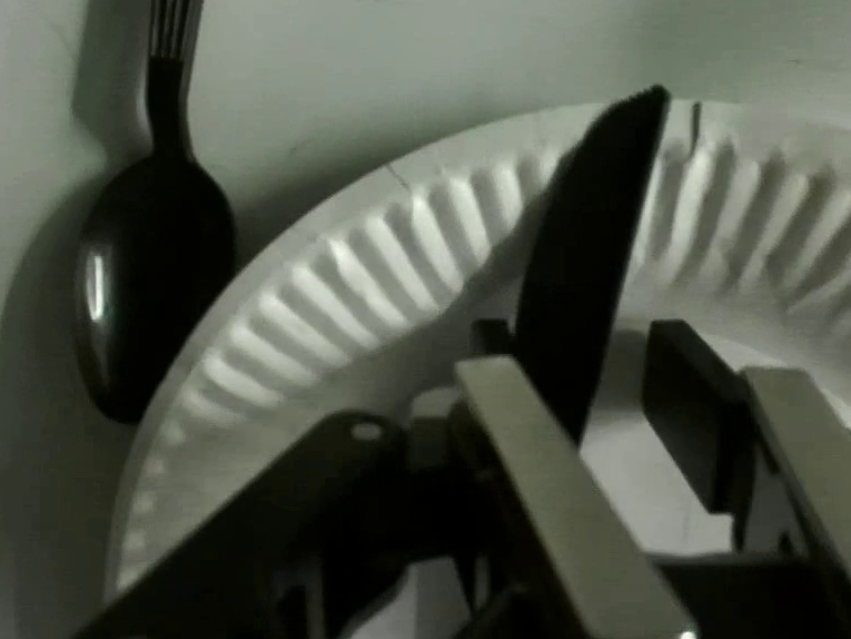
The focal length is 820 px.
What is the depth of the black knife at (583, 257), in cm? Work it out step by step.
Real span ~ 1.8 cm
Opposite edges: (532, 244), (627, 268)
Span in pixels = sqrt((627 - 532)**2 + (268 - 244)**2) = 98 px
Distance from the camera = focal length * real span / span in pixels = 820 * 1.8 / 98 = 15.1 cm
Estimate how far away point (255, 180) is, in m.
0.183
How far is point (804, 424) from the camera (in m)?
0.117
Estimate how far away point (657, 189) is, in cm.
15.2
